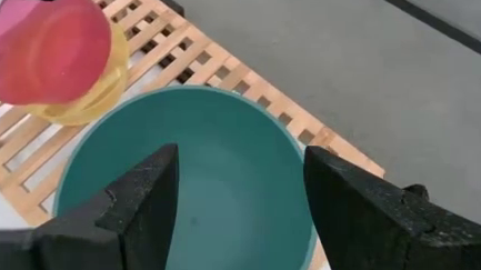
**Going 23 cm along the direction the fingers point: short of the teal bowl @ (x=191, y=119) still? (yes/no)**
No

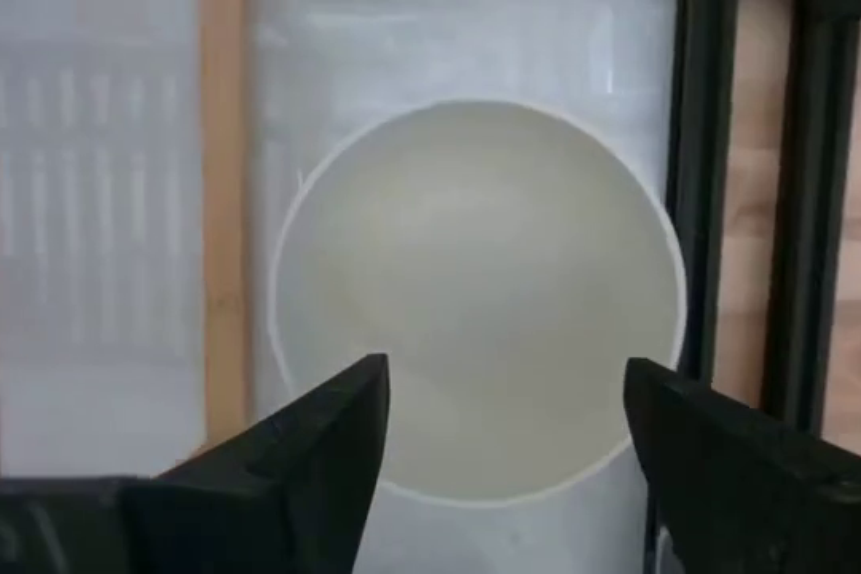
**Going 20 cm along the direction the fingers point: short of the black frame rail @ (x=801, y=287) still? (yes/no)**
No

